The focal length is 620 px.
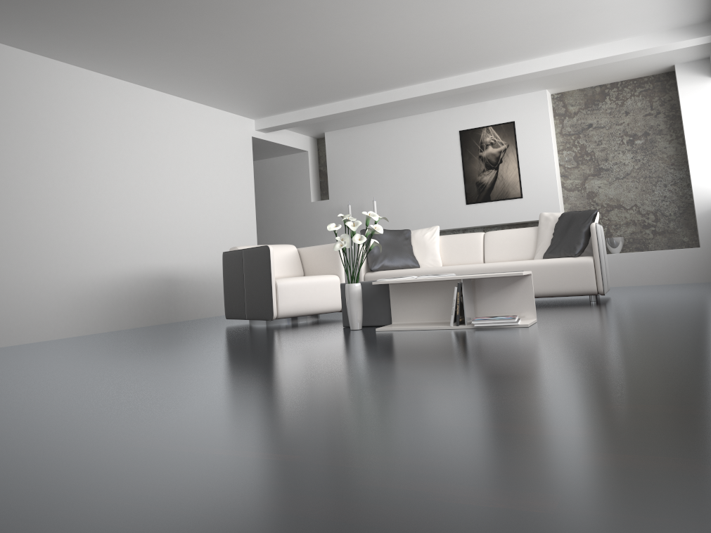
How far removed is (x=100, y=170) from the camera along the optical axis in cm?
588

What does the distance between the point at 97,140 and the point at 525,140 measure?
5.04 m

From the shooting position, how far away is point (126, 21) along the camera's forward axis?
4746mm

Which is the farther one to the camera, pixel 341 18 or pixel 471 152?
pixel 471 152

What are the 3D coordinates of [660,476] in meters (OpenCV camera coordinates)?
(0.52, 0.36, 1.11)

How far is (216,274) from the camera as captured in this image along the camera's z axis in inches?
287

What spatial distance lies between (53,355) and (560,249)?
4.10m

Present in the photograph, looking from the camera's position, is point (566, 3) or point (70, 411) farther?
point (566, 3)

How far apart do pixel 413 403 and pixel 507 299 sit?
2.29m

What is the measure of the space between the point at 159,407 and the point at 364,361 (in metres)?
0.97

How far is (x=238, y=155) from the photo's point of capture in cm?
777

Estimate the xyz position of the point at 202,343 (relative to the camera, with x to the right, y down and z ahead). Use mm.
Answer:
(-990, 494, 4103)

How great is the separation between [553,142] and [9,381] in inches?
260

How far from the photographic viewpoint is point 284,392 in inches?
84.8

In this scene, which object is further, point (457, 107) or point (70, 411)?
point (457, 107)

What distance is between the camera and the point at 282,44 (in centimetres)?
547

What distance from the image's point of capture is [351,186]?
8.94 m

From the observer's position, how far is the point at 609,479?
1117 millimetres

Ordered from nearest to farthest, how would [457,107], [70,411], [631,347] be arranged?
[70,411], [631,347], [457,107]

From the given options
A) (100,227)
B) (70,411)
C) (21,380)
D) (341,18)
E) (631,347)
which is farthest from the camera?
(100,227)

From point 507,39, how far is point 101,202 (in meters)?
4.19

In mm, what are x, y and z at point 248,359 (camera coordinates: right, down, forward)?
(-524, 451, 3106)

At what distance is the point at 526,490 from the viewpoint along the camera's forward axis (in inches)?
43.1
